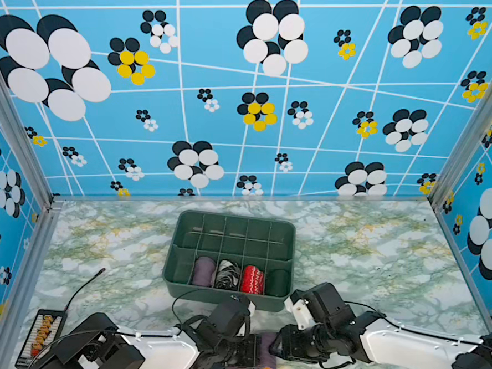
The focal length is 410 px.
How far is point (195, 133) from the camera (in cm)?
110.8
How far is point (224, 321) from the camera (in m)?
0.730
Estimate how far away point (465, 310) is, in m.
0.988
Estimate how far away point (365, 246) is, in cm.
111.1
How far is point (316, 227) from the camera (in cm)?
115.7
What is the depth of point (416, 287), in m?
1.032
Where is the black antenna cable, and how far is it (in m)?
(101, 271), 1.062 m
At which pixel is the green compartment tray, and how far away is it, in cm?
(249, 257), 100.8 cm
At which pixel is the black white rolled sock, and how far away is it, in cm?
(227, 273), 97.8 cm
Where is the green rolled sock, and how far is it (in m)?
(276, 276), 0.987 m
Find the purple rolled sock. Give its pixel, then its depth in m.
(204, 266), 0.998 m
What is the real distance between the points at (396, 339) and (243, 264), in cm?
45.6
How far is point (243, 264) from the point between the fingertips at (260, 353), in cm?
21.5
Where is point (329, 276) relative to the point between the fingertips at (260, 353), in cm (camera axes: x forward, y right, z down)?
14.5, 19.5, -15.8
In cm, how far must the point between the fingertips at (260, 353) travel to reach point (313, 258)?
31.6
